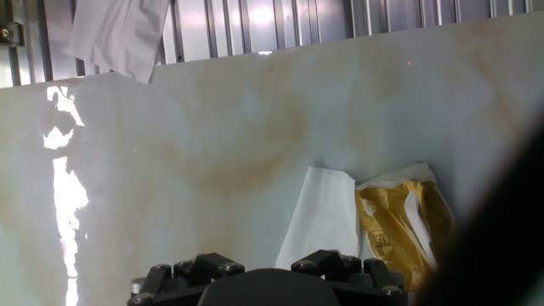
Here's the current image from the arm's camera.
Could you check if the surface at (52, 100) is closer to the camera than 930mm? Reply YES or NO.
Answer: YES
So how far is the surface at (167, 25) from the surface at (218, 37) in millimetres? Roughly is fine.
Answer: 61
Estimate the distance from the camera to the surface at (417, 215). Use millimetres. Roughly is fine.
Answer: 381
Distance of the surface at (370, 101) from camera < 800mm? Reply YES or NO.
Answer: YES
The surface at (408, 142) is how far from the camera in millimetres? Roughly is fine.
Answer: 437
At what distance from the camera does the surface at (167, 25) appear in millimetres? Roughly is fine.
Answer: 445
